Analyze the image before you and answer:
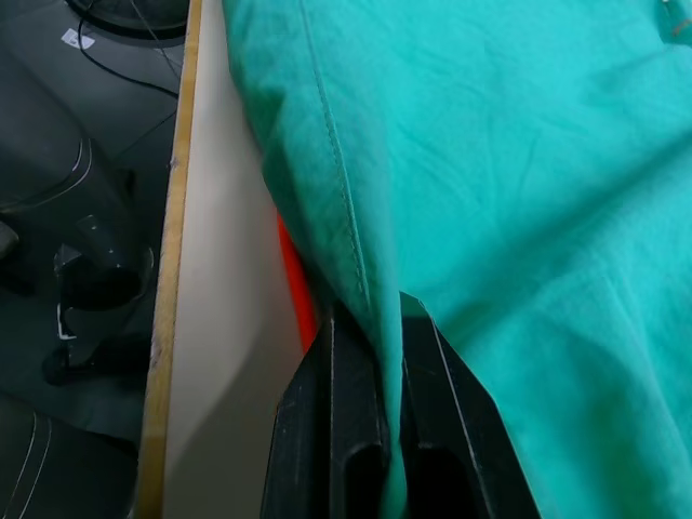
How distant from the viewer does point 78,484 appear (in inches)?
11.86

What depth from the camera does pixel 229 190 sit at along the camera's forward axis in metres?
0.137

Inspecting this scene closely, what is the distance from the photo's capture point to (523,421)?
8.7 centimetres

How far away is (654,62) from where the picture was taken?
6.42 inches

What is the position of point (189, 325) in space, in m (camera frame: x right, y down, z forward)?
(-0.046, 0.020, 0.123)

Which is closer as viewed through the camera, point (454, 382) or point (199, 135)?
point (454, 382)

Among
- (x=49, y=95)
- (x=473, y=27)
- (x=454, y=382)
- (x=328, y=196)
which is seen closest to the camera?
(x=454, y=382)

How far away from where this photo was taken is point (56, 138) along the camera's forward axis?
0.367 meters

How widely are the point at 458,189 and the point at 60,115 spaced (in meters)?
0.395

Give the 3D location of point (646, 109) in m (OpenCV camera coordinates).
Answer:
(0.108, -0.053, 0.150)

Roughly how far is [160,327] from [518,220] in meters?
0.107

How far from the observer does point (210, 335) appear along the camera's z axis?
0.401 feet

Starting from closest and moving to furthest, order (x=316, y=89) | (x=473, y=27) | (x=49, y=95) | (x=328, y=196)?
(x=328, y=196) < (x=316, y=89) < (x=473, y=27) < (x=49, y=95)

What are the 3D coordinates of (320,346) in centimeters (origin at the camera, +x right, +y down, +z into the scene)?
(-0.4, 1.5, 7.0)

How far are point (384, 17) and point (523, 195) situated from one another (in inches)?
3.05

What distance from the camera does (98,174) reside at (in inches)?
16.78

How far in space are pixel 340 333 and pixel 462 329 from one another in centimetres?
3.7

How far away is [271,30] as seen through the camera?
12.7 centimetres

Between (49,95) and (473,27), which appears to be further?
(49,95)

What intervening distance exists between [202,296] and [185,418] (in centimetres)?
3.5

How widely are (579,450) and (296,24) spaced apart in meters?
0.131

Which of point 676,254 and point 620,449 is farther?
point 676,254

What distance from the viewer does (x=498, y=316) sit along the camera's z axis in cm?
9.6
